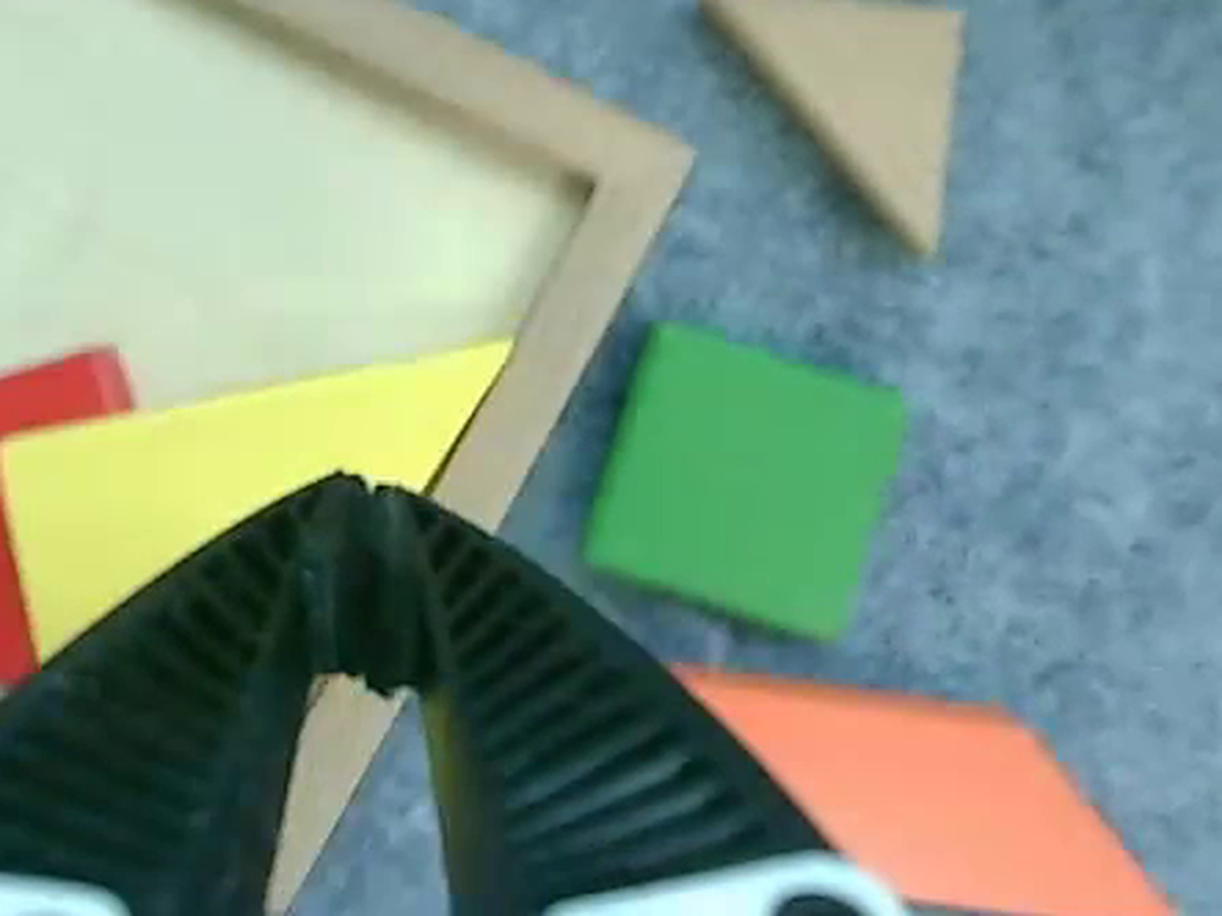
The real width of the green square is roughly 3 centimetres.
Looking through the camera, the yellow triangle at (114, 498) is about 16 centimetres away.
